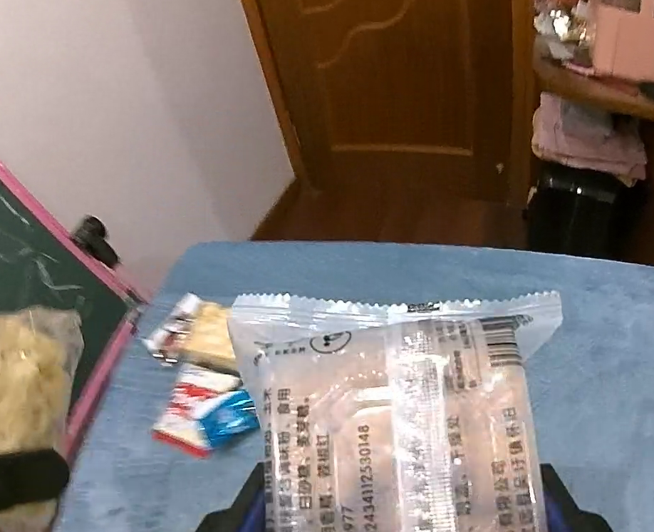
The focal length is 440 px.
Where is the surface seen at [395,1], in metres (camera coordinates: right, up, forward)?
(0.162, 0.824, 1.150)

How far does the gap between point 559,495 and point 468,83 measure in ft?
4.58

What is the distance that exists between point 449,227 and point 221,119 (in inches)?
33.79

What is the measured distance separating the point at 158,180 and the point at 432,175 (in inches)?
37.39

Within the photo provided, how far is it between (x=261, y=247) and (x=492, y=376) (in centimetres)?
45.1

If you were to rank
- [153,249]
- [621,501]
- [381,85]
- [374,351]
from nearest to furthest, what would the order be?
1. [374,351]
2. [621,501]
3. [153,249]
4. [381,85]

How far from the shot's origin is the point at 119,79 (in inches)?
38.07

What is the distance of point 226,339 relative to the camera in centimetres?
40.8

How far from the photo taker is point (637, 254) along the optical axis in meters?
0.84

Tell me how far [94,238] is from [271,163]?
1.03 m

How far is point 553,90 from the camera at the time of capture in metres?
0.67

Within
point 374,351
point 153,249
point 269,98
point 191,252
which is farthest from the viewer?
point 269,98

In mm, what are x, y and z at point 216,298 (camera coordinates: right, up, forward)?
(-128, -34, 493)

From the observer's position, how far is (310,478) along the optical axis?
0.10 meters

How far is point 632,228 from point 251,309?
1.08m

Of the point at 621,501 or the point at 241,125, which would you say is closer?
the point at 621,501

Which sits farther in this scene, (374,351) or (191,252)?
(191,252)

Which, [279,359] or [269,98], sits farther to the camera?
[269,98]

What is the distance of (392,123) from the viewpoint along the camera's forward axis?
4.886ft

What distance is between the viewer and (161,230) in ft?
3.92

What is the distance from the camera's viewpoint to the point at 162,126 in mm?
1137

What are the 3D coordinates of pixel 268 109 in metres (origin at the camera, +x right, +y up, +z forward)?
(-0.232, 0.592, 1.564)

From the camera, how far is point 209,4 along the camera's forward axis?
117.0 centimetres
